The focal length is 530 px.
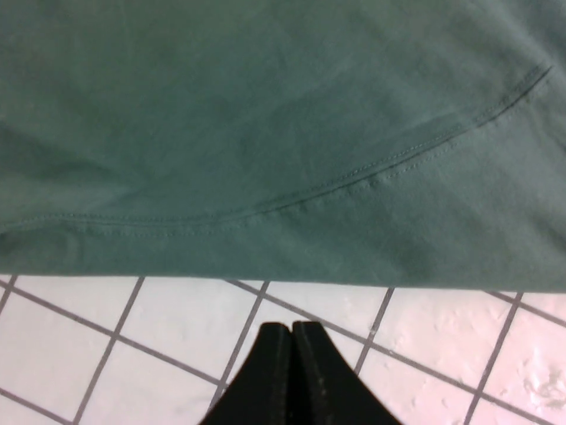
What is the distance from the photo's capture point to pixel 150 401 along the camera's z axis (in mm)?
227

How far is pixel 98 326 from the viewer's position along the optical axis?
0.753 ft

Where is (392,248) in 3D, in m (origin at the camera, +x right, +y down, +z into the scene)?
(0.045, 0.015, 0.221)

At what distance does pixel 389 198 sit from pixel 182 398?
12.2 centimetres

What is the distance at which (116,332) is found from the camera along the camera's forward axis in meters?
0.229

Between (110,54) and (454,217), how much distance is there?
15.7 cm

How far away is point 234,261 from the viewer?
0.222 meters

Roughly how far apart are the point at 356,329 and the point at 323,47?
0.120 m

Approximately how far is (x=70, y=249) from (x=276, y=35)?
12.4 centimetres

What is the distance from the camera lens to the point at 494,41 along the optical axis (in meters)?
0.228

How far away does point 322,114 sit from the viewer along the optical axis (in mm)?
224

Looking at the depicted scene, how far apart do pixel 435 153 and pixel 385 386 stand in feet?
0.328

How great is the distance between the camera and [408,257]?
221 mm

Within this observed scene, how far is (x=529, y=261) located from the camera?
0.728ft

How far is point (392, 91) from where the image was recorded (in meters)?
0.225

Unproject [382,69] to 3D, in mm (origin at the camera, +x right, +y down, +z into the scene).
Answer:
(42, -60, 226)

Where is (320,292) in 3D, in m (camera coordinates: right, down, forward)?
(0.016, 0.034, 0.229)

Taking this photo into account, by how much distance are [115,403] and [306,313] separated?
9.1cm
